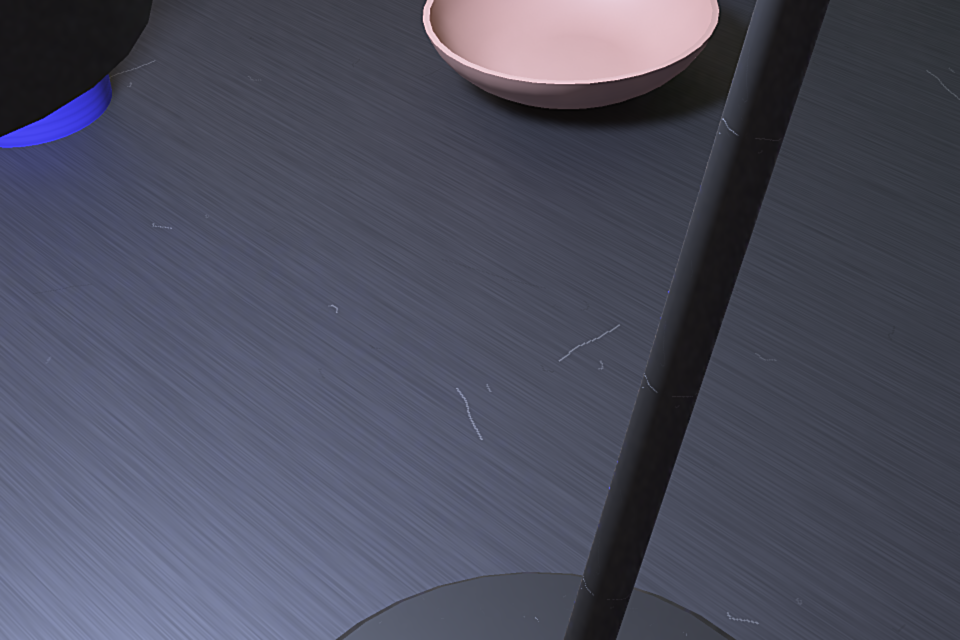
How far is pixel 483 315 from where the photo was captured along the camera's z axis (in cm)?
57.4

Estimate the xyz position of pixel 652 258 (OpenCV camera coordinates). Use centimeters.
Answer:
(6.9, -2.4, 59.7)

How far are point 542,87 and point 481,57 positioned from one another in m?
0.078

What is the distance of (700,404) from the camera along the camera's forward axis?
53.0 cm

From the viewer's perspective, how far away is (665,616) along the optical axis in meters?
0.434

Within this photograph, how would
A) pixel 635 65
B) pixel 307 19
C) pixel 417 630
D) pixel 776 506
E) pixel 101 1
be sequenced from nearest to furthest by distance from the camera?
pixel 101 1 < pixel 417 630 < pixel 776 506 < pixel 635 65 < pixel 307 19

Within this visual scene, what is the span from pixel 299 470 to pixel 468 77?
23.0cm

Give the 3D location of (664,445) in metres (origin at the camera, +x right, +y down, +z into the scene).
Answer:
(0.038, 0.026, 0.313)

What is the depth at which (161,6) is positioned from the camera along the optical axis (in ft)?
2.575

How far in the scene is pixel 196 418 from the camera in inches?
21.06

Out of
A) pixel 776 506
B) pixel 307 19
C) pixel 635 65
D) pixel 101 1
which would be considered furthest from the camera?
pixel 307 19

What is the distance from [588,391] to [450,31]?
0.804 feet

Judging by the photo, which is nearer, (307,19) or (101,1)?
(101,1)

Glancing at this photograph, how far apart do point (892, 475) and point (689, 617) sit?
0.106 meters

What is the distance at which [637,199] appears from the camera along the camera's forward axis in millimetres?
629

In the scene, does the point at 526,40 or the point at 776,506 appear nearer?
the point at 776,506

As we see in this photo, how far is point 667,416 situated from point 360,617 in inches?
7.29

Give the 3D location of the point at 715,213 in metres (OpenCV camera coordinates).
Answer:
(0.044, -0.020, 0.279)

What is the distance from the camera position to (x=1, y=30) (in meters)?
0.198

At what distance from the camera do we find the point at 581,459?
0.511m

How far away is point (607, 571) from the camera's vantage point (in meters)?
0.336

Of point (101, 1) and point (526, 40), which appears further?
point (526, 40)
